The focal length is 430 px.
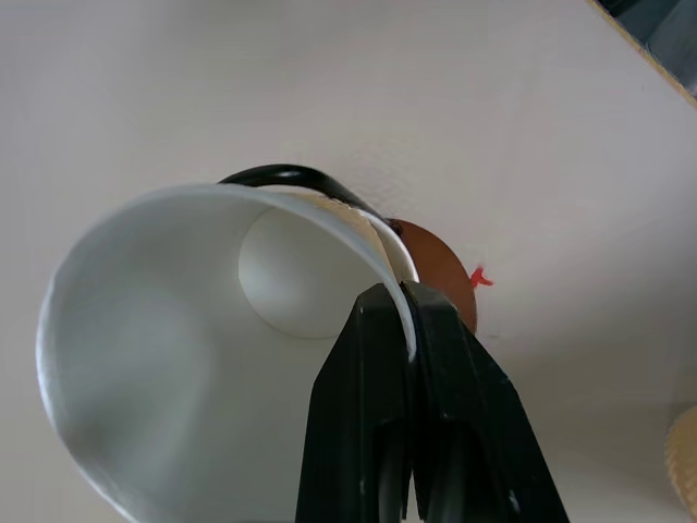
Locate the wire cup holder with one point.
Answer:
[441, 283]

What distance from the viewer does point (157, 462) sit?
9.0cm

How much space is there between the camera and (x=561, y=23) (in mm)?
232

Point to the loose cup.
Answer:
[686, 459]

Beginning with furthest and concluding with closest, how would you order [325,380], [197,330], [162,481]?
[197,330], [162,481], [325,380]

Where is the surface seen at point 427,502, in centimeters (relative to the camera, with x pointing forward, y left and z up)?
(6.5, -1.2, -3.6)

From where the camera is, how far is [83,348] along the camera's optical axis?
8.3 centimetres

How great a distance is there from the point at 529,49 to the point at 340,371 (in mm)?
242

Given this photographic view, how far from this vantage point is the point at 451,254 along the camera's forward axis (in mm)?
235

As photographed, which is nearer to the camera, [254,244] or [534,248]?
[254,244]

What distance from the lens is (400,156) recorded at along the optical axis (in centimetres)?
25.5

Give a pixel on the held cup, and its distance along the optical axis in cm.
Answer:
(208, 361), 12.6 cm

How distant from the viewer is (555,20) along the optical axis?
23.4 cm

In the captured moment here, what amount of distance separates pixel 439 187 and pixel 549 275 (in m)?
0.075

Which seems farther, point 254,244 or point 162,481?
point 254,244

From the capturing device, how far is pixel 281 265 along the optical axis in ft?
0.495

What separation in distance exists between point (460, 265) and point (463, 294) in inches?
0.63

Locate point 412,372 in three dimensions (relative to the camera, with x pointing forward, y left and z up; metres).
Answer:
(0.067, -0.010, -0.017)

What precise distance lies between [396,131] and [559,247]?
4.45 inches

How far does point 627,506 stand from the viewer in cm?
19.4
